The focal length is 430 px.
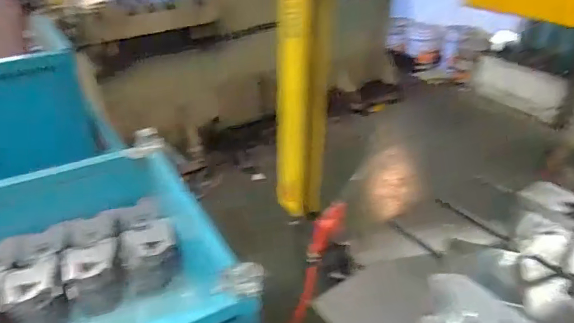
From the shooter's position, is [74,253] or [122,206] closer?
[74,253]

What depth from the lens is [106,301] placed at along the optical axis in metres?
1.119

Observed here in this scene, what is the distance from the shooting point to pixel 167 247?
1.145 metres

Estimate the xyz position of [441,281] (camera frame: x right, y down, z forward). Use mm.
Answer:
(225, 176, 643)

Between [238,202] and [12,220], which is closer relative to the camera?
[12,220]

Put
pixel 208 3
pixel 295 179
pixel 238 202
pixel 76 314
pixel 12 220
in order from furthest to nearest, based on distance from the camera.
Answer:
pixel 238 202 → pixel 208 3 → pixel 12 220 → pixel 76 314 → pixel 295 179

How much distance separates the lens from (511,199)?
2.923 feet

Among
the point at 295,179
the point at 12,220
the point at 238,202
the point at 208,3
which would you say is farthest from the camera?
the point at 238,202

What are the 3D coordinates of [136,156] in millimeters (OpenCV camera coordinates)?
(-474, -15, 1309)

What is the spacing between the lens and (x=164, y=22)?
220.2cm

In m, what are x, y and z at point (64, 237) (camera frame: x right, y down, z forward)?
(-0.646, 0.219, 1.197)

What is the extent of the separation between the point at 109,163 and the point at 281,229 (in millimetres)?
1311

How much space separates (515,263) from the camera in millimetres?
780

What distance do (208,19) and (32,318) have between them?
174.1 centimetres

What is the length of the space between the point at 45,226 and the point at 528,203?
4.079 ft

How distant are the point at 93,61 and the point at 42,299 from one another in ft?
4.414

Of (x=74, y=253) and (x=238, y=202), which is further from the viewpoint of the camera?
(x=238, y=202)

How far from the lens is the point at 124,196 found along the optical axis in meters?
1.316

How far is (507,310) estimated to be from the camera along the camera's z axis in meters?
0.627

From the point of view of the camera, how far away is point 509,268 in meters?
0.794

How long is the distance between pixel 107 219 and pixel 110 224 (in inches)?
0.63

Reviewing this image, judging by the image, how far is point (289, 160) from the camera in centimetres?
85.8

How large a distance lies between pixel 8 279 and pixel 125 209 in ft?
1.211
